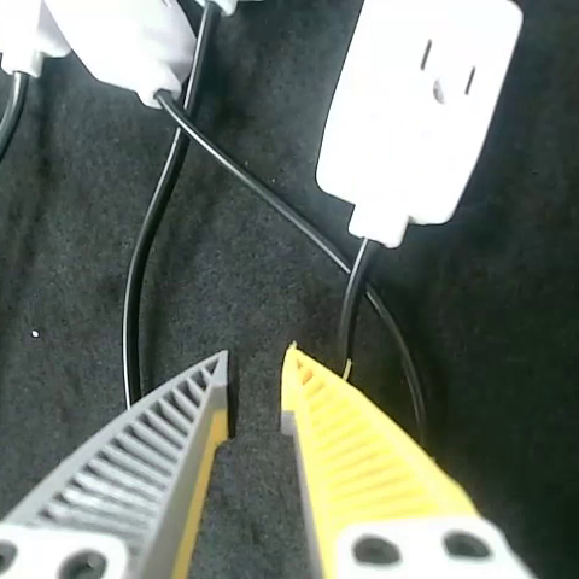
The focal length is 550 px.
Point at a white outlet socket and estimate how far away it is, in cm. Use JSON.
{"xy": [420, 109], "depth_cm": 11.8}
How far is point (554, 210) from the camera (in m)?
0.13
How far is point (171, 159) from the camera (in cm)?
15.3
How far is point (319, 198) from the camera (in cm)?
14.4
